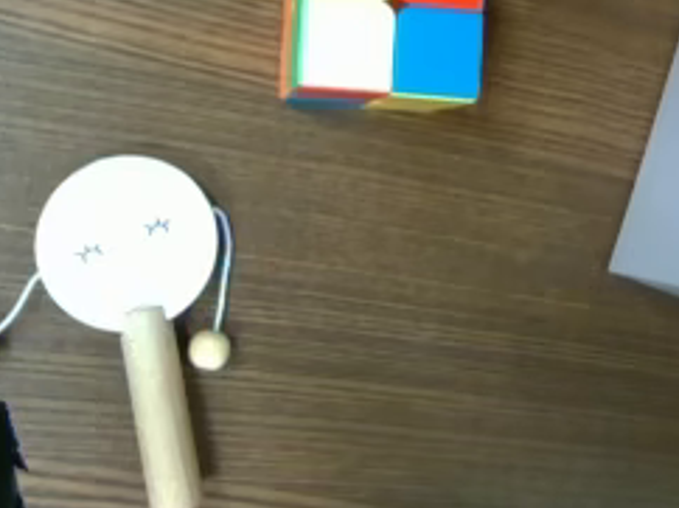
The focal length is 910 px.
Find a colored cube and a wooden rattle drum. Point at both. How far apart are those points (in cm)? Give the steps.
Colored cube: at (382, 40), depth ~ 24.4 cm
Wooden rattle drum: at (127, 228), depth ~ 26.1 cm
Difference in the image plane ~ 9.1 cm
Depth difference = 26.1 - 24.4 = 1.7 cm
Total distance = sqrt(difference in the image plane**2 + depth difference**2) = sqrt(9.1**2 + 1.7**2) = 9.3 cm
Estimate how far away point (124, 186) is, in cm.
26.2
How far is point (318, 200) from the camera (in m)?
0.287
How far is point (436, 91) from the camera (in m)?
0.247
